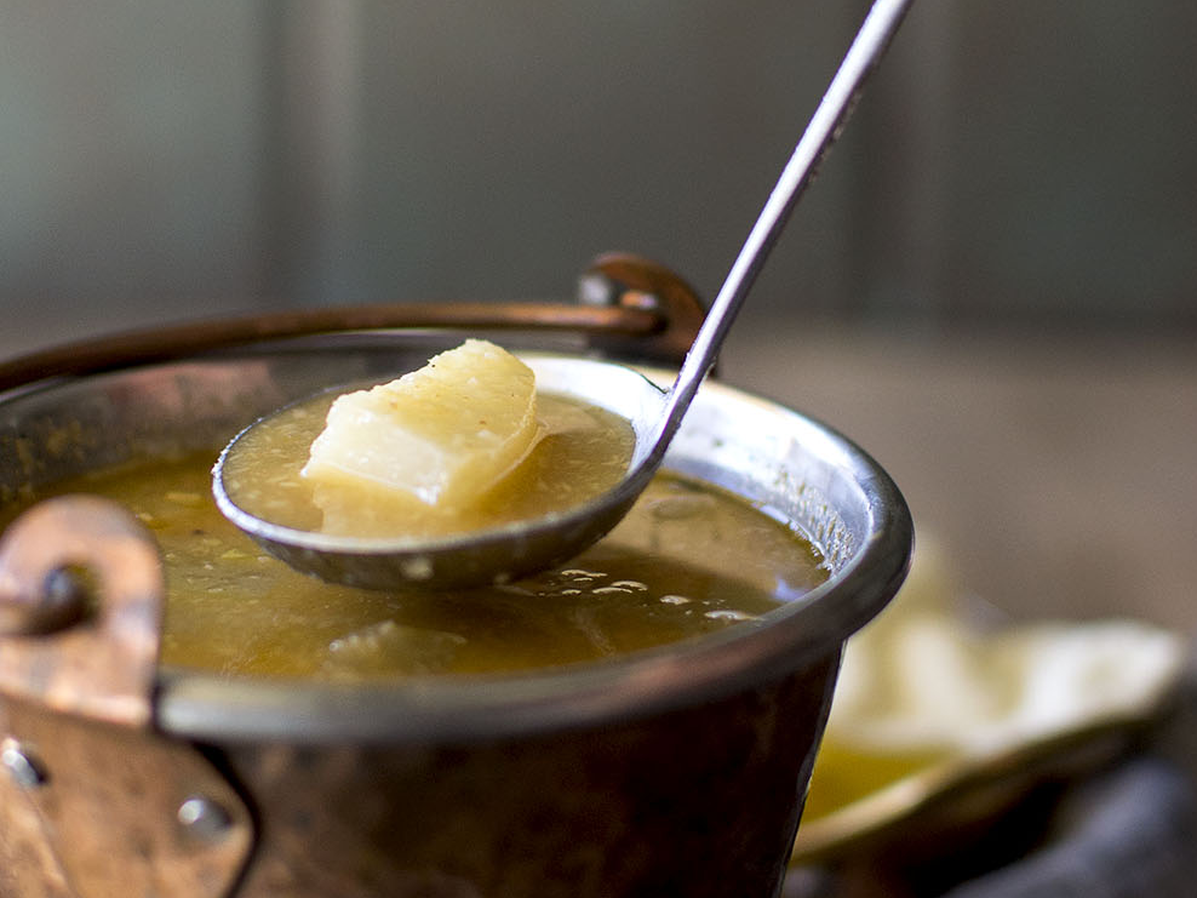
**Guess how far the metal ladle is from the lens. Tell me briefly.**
Maybe 36.8cm.

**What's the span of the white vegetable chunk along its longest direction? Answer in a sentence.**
That's around 2.9cm.

